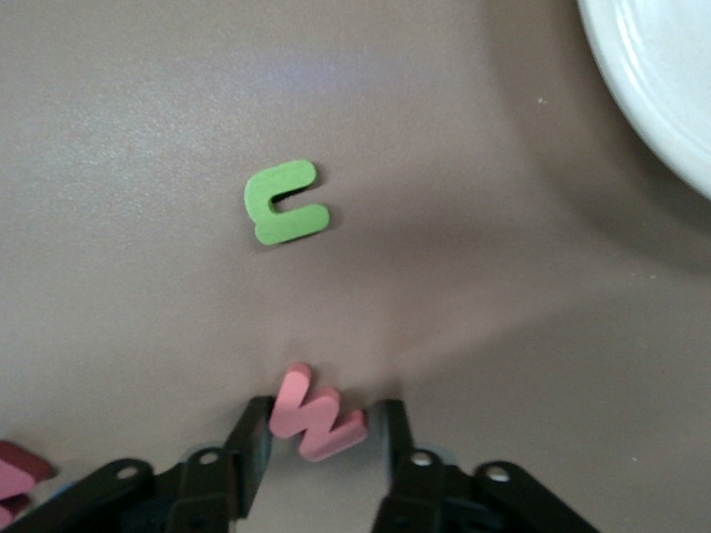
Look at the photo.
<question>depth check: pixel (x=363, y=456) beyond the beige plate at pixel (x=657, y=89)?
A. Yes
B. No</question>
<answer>A. Yes</answer>
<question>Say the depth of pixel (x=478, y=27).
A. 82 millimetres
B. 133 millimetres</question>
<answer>B. 133 millimetres</answer>
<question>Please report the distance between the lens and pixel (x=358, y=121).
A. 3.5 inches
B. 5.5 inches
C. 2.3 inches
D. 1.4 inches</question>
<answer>B. 5.5 inches</answer>
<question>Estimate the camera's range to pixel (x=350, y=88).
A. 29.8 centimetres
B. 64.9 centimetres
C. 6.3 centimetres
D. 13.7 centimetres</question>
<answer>D. 13.7 centimetres</answer>
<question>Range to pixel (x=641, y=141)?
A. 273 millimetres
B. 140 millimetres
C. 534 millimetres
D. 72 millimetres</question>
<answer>B. 140 millimetres</answer>
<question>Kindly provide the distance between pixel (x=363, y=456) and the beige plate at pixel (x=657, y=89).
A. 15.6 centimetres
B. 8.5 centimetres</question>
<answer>A. 15.6 centimetres</answer>
